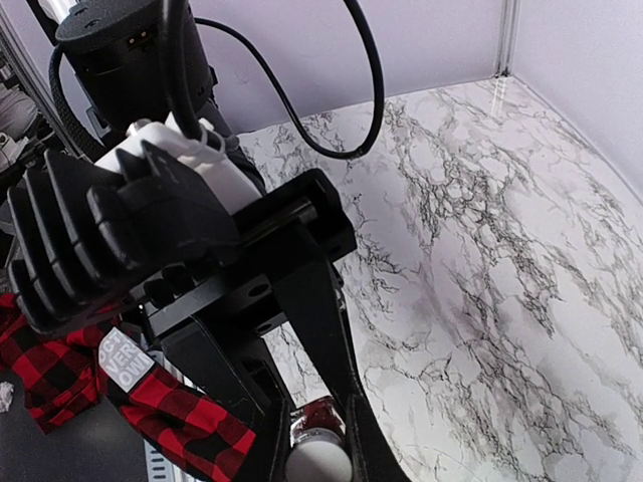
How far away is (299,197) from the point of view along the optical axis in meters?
0.127

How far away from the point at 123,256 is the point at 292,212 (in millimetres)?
88

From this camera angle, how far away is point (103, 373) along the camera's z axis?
0.336m

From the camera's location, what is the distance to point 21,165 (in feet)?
2.922

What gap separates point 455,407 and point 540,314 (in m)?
0.159

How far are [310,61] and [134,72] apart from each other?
0.612 meters

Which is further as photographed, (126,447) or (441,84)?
(441,84)

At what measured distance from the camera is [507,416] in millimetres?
301

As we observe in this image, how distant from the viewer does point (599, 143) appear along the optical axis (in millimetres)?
502

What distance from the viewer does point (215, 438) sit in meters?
0.305

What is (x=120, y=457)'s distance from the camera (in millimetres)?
334

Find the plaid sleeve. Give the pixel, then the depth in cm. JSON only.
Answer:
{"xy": [151, 401], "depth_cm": 32.7}

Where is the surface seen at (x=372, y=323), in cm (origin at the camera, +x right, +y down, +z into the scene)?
(7.0, 10.1, 39.7)

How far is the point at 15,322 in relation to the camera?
14.22 inches

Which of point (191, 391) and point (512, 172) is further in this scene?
point (512, 172)

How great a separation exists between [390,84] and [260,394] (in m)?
0.754

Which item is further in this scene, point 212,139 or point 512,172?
point 512,172

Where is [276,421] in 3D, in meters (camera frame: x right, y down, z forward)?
(-0.009, 0.045, 0.077)
